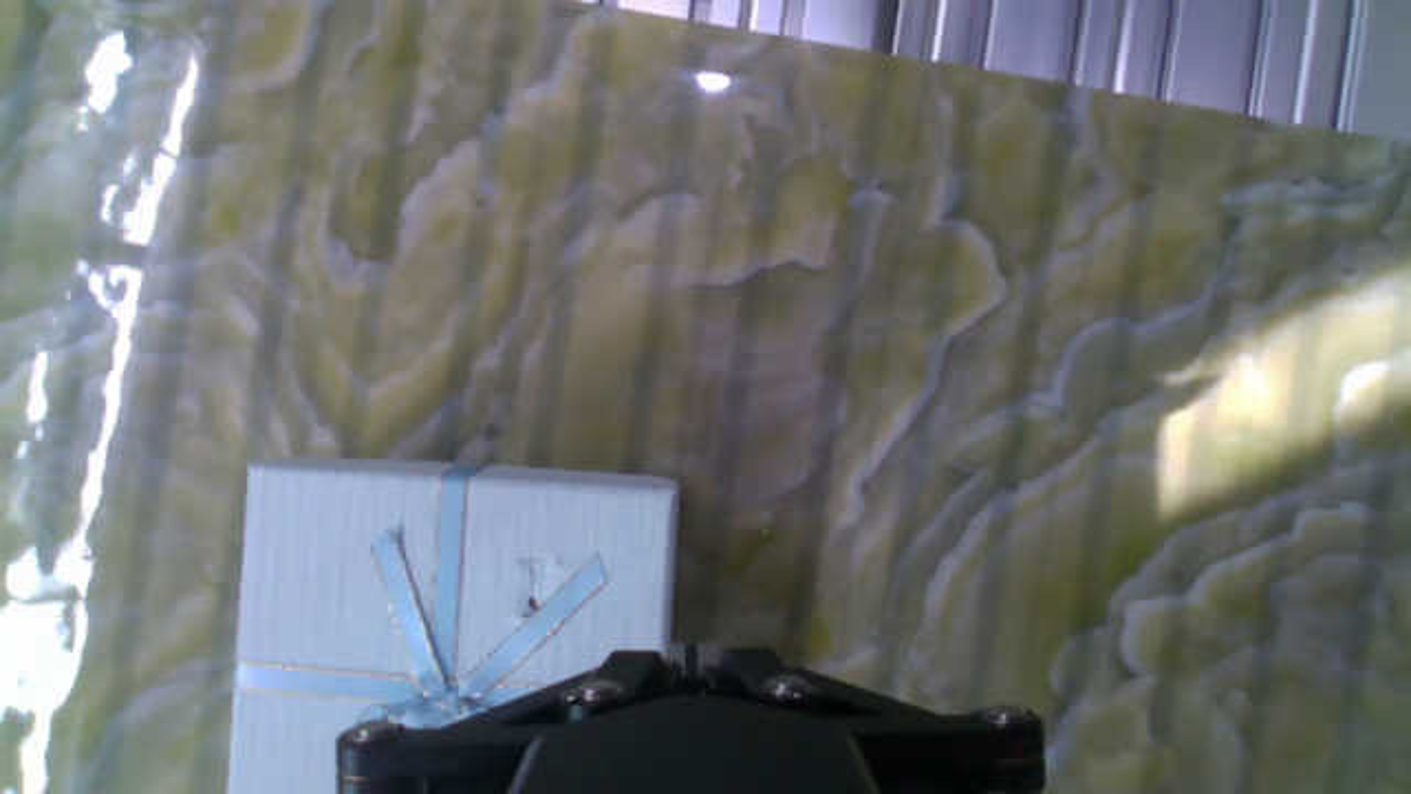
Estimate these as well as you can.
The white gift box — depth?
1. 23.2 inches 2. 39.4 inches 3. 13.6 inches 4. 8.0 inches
3.

